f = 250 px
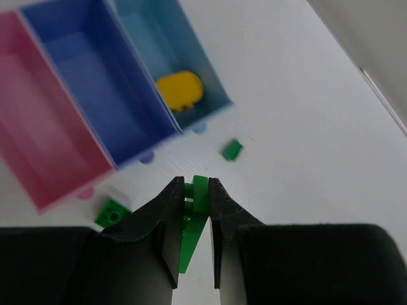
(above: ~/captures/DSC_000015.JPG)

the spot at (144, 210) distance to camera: 94 mm.
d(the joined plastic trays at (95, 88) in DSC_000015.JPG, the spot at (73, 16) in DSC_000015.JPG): 77 mm.
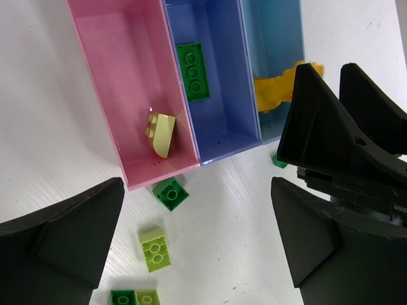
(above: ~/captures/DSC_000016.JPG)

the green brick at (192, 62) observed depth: 286 mm.
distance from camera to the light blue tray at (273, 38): 305 mm.
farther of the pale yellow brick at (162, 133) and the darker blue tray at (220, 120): The darker blue tray.
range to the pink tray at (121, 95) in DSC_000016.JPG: 273 mm.
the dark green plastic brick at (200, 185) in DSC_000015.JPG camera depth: 145 mm.
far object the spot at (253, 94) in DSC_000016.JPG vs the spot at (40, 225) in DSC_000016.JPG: The spot at (253, 94) in DSC_000016.JPG.
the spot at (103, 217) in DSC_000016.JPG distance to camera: 123 mm.
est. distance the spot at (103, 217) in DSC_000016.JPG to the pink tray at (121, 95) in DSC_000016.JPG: 184 mm.
